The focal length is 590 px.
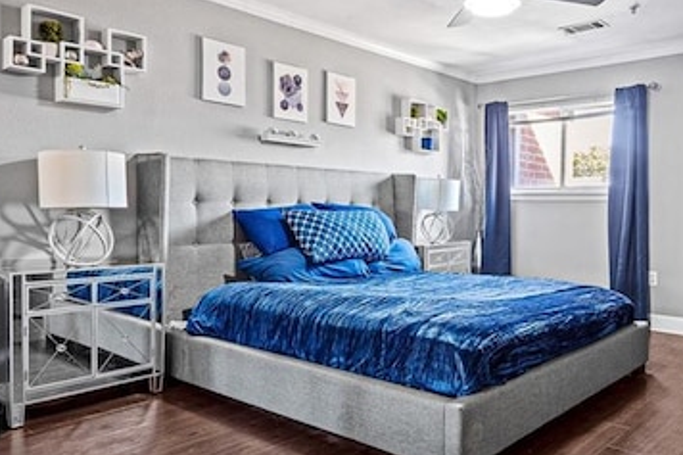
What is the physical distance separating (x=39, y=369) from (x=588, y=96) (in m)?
4.60

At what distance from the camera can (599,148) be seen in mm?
5193

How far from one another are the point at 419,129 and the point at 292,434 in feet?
10.6

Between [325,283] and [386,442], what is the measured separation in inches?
51.6

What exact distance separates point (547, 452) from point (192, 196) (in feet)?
8.25

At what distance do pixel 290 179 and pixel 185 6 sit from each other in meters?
1.31

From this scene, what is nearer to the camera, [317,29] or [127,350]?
[127,350]

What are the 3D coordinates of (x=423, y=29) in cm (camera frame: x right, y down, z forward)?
(66, -157, 457)

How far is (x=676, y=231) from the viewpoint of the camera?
4.59 metres

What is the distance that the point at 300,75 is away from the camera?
4470 mm

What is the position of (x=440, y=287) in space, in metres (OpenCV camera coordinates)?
(0.59, 0.35, 3.40)

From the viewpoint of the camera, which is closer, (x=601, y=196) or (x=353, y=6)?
(x=353, y=6)

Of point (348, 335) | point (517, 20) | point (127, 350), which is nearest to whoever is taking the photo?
point (348, 335)

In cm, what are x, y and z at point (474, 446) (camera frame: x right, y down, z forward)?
(50, 81, 215)

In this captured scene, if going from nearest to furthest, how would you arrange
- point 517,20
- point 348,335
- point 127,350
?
1. point 348,335
2. point 127,350
3. point 517,20

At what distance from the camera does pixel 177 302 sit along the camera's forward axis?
3.65 m

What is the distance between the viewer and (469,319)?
7.91 feet

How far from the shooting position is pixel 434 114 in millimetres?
5446

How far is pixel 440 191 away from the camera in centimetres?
492

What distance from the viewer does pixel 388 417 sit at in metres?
2.36

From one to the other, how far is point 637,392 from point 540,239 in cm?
256

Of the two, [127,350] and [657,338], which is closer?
[127,350]

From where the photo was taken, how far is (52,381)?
3164 millimetres
